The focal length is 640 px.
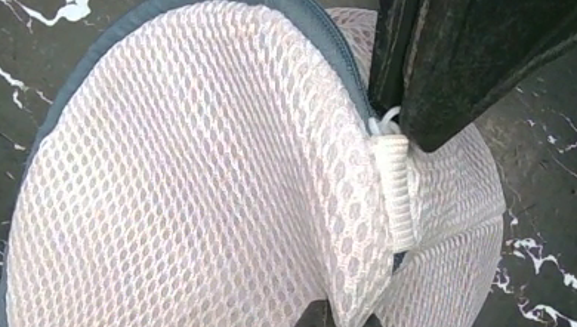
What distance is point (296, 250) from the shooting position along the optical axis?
0.15m

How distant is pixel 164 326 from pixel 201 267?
22mm

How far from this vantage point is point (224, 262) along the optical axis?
17.0 centimetres

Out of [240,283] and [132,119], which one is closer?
[240,283]

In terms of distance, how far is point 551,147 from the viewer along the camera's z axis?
30.5 centimetres

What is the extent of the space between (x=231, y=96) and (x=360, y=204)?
0.05 m

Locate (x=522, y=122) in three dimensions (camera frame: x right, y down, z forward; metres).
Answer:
(0.114, -0.020, 0.304)

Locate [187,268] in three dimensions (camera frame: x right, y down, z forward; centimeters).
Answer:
(-2.7, 2.9, 17.8)

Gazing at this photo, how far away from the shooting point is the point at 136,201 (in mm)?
188

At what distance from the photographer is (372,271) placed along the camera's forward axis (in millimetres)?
122

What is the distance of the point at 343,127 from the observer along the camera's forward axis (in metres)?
0.13

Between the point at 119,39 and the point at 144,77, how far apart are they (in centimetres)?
2.0

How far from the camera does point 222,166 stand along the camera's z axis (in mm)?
169

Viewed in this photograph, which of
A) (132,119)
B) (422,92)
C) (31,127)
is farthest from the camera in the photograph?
(31,127)

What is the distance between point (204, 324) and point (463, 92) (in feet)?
0.31

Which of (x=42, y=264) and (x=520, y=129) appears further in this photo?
(x=520, y=129)

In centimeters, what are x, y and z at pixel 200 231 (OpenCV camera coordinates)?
(-2.3, 1.9, 17.5)

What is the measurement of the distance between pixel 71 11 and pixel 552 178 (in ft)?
0.76

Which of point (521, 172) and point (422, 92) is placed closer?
point (422, 92)

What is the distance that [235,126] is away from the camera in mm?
161

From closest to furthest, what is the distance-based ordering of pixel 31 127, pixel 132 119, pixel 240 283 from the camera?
pixel 240 283
pixel 132 119
pixel 31 127

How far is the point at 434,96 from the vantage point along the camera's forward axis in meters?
0.12

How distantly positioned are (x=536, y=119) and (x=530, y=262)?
0.07 meters
